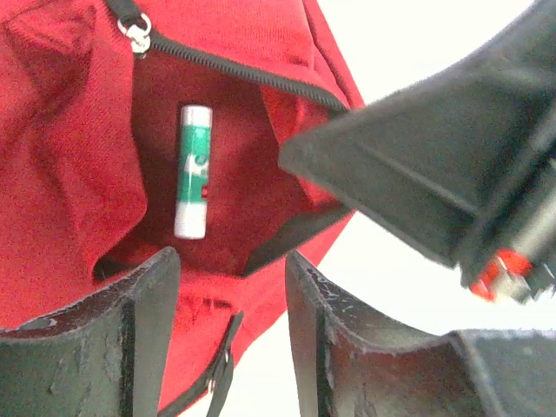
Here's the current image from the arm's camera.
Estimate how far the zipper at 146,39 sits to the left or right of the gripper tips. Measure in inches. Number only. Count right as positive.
-1.2

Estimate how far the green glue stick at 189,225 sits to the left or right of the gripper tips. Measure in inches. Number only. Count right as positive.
-1.1

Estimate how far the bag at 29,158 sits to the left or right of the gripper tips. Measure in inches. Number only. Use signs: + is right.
-4.0

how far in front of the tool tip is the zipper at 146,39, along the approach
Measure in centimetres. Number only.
5.6

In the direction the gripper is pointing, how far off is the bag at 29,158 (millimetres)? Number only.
55

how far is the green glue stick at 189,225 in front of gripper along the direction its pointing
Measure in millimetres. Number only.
54

